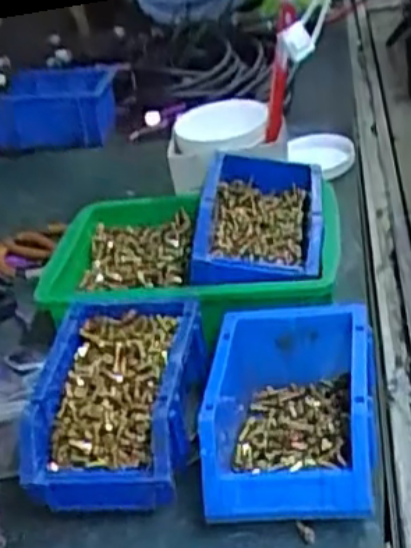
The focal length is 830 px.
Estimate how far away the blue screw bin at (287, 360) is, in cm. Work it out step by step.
Endpoints: (286, 307), (286, 520)
Real size: about 15.0 cm
Size in the image = 520 - 307 = 213 px
Depth = focal length * real size / size in the image = 830 * 15.0 / 213 = 58.5 cm
